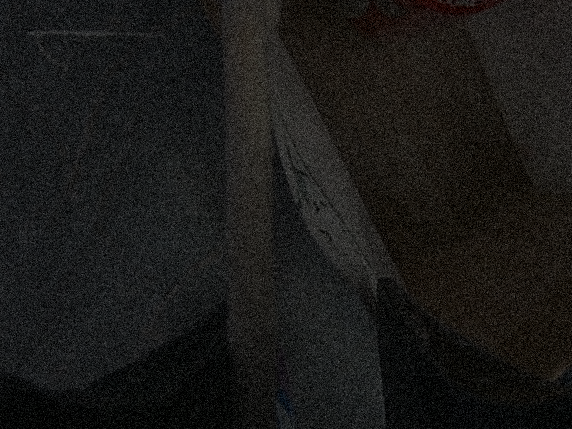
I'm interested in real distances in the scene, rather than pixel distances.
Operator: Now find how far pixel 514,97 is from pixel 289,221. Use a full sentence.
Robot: Pixel 289,221 and pixel 514,97 are 0.149m apart.
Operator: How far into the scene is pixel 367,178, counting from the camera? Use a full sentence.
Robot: Measured from the camera, pixel 367,178 is 0.284m away.
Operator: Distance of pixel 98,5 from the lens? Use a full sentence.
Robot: As far as I can tell, pixel 98,5 is 0.255m from the camera.
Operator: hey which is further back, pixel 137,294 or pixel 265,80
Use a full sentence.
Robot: Of the pair pixel 137,294 and pixel 265,80, the one farther out is pixel 137,294.
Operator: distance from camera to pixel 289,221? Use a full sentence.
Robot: The photo places pixel 289,221 at a depth of 0.290m.
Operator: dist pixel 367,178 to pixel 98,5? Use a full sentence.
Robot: The straight-line distance between pixel 367,178 and pixel 98,5 is 0.173m.
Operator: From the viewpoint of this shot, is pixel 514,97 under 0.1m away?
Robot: No
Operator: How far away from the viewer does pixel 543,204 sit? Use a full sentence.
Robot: The camera sees pixel 543,204 at a depth of 0.267m.
